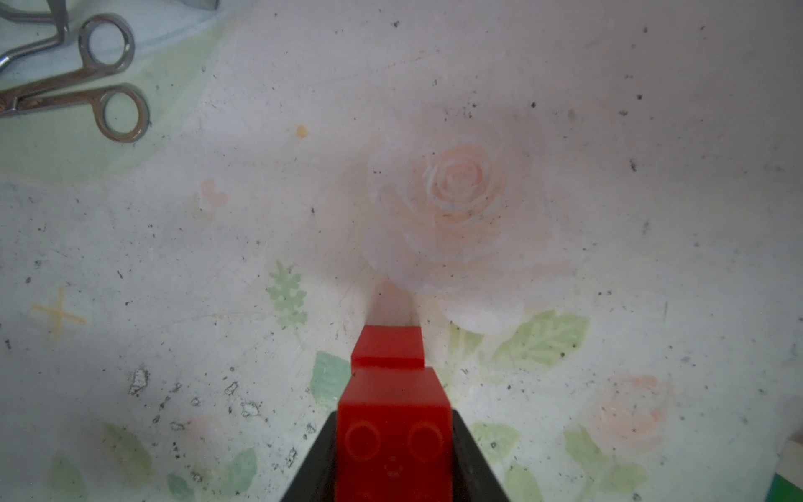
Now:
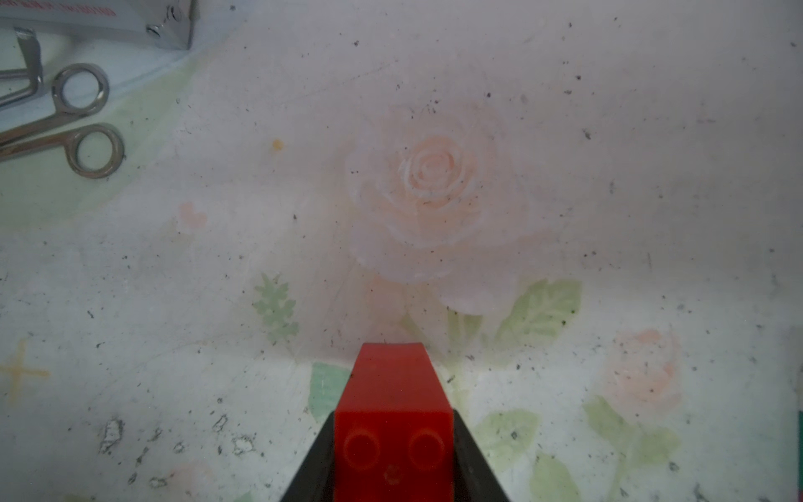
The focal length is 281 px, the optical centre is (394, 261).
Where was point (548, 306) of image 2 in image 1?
[551, 337]
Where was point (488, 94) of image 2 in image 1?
[533, 104]
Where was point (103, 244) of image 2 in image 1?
[130, 210]
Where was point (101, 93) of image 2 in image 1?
[126, 49]
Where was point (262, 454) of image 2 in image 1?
[266, 420]
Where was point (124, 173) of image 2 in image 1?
[149, 141]
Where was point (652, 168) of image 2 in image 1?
[696, 213]
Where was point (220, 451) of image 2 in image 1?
[230, 410]
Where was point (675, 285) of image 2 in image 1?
[686, 337]
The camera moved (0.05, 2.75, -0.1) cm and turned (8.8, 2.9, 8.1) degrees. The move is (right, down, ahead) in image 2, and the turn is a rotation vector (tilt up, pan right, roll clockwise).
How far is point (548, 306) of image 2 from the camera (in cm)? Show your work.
Match in image 1: (551, 337)
Lens distortion: small
With the camera's turn undone = (551, 337) rotated by (-8.8, -2.9, -8.1) degrees = (552, 360)
Disparity in y = 360 - 306 = 54 px
Pixels from centre = 360 - 261 = 99 px
Depth = (focal length × move down - pixels from centre × move ahead) / disparity = (281 × 2.75 - 99 × (-0.1)) / 54 = (772.75 - (-9.9)) / 54 = 782.65 / 54 = 14.5 cm
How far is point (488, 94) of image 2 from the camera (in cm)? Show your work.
Match in image 1: (533, 104)
Lens distortion: small, but non-square pixels can throw off triangulation
Depth by eye ≈ 15.9 cm
